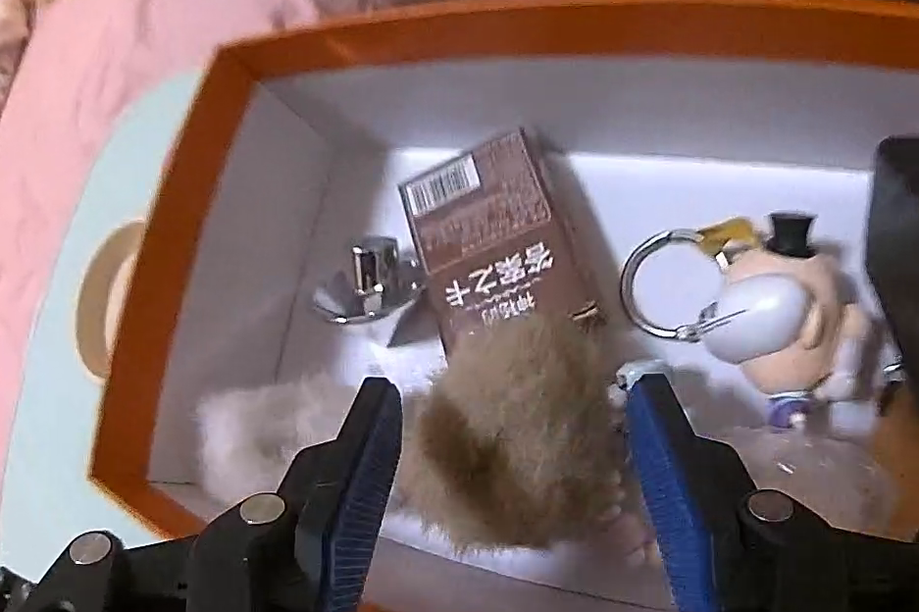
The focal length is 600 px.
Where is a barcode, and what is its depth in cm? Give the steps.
Location: (442, 184)
Endpoints: (408, 203), (476, 171)
Size in pixels = √((476 - 408)² + (203 - 171)²) = 75 px
Actual size ≈ 2.1 cm
Distance from the camera = focal length · actual size / size in pixels = 600 · 2.1 / 75 = 16.8 cm
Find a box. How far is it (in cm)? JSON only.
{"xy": [710, 30], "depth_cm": 11.8}
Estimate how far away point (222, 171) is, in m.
0.164
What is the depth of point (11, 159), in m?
0.573
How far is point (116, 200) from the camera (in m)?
0.259
